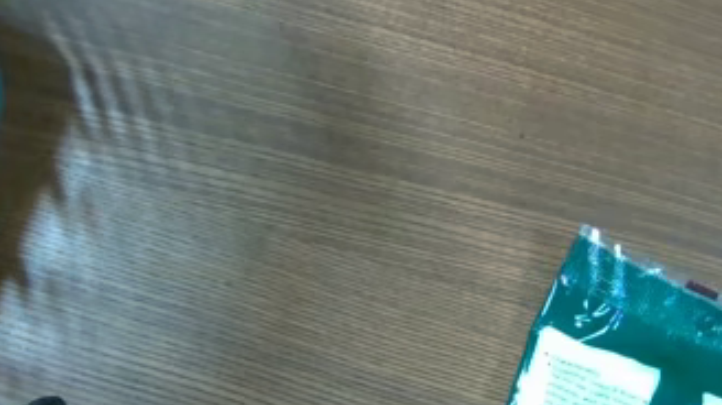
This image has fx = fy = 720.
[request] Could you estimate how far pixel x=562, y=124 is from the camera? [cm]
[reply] 32.4
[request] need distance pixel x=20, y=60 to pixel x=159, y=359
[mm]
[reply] 141
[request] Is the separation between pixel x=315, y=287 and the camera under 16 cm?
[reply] No.
